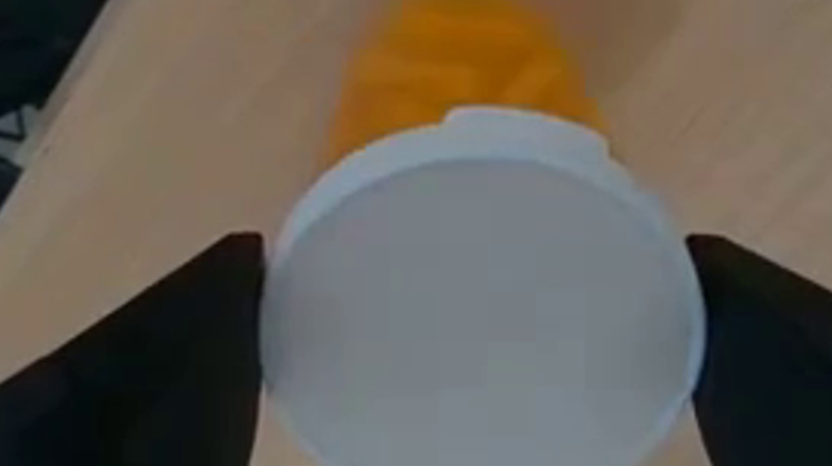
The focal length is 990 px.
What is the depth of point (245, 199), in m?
0.182
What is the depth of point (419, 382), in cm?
9.7
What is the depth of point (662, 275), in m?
0.092
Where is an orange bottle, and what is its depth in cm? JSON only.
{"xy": [483, 303], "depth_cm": 9.4}
